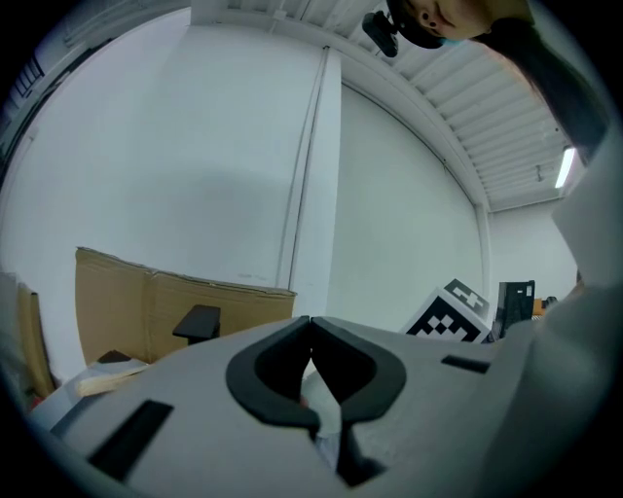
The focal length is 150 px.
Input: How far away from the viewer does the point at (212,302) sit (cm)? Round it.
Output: Roughly 25 centimetres
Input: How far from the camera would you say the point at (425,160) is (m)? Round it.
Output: Roughly 1.18 metres
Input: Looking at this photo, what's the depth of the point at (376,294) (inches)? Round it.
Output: Roughly 27 inches
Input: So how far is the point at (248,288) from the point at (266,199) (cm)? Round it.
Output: Roughly 22 centimetres
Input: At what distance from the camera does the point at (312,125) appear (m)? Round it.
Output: Roughly 0.43 metres
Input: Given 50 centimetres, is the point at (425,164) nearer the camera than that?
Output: No
